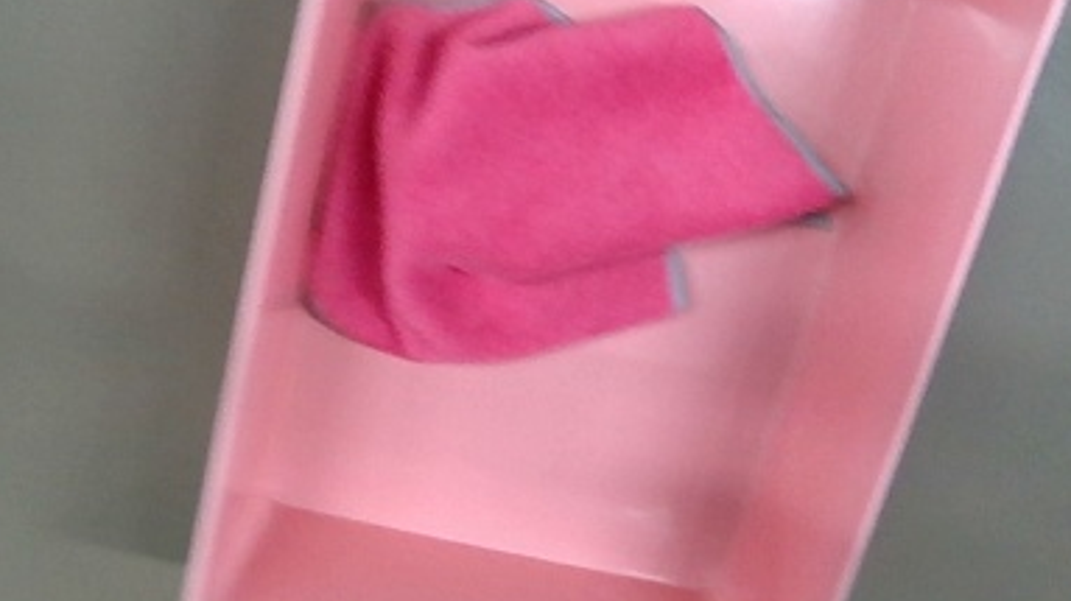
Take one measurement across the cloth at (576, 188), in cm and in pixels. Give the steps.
True size ≈ 13.5 cm
Edges: (576, 23), (576, 342)
Apparent size = 342 - 23 = 319 px
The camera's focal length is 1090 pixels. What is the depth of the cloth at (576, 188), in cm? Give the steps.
Distance from the camera = focal length × true size / apparent size = 1090 × 13.5 / 319 = 46.1 cm
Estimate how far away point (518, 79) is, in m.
0.425
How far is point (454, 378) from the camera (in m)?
0.485
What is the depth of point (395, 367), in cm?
48.1
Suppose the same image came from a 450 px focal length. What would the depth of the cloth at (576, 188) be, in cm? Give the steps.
Distance from the camera = focal length × true size / apparent size = 450 × 13.5 / 319 = 19.0 cm
